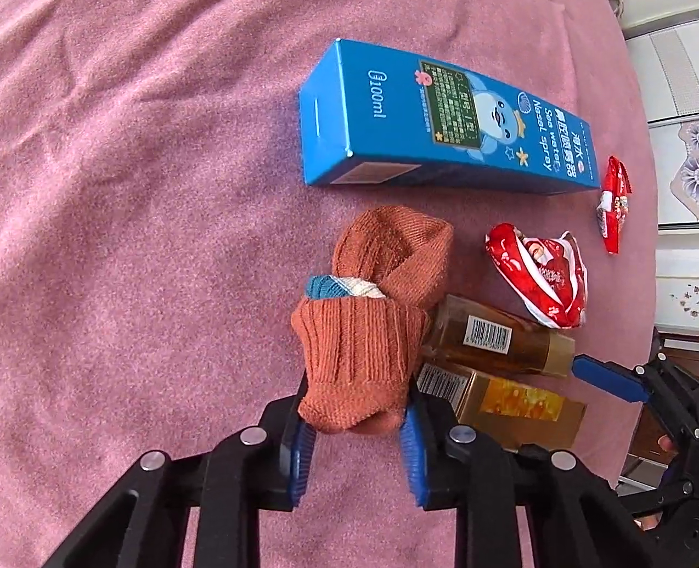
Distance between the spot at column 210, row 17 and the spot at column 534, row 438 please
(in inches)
10.6 in

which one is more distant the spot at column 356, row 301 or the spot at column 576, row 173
The spot at column 576, row 173

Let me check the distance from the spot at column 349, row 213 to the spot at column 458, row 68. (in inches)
3.1 in

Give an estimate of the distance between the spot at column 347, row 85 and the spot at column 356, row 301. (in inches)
2.7 in

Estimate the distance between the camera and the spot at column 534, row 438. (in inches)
5.9 in

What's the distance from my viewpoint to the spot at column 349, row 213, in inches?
5.7 in

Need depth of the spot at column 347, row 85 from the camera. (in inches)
3.7 in

